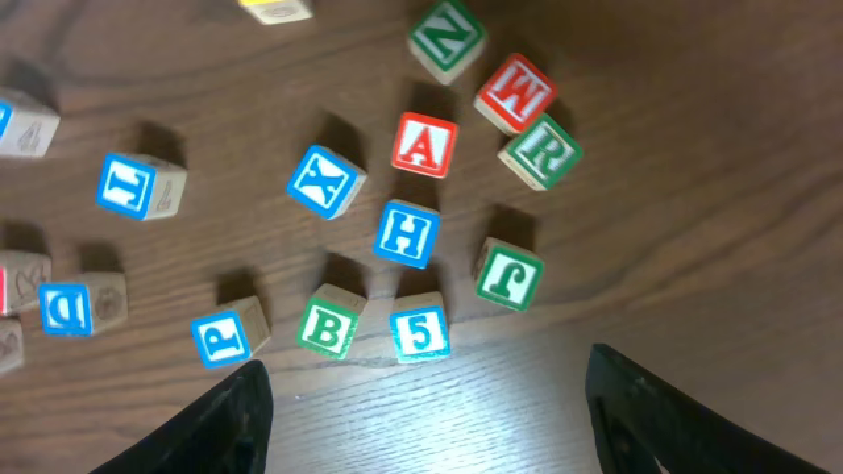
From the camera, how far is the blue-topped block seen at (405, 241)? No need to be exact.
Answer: approximately 23 cm
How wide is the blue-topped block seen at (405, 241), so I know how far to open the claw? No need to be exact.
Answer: approximately 3 cm
